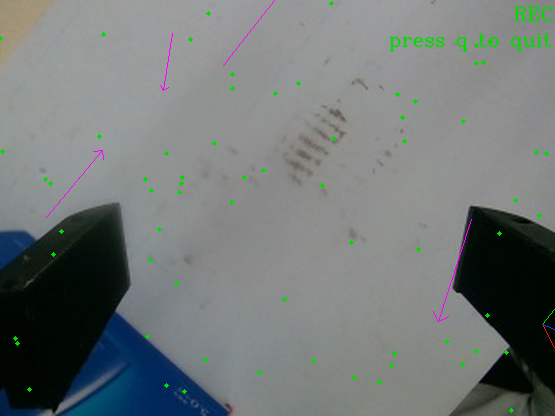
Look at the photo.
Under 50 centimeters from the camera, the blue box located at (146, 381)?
yes
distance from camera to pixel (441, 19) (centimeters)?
32.8 centimeters
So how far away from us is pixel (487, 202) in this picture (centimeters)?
32.9 centimeters
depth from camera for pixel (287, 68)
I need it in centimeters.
32.7 centimeters
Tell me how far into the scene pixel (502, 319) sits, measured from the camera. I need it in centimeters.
8.7 centimeters
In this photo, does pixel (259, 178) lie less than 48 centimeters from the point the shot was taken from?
yes
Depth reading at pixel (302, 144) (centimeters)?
32.7 centimeters
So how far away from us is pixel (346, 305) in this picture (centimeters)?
32.7 centimeters
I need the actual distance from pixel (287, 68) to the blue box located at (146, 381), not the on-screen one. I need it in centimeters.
27.8 centimeters
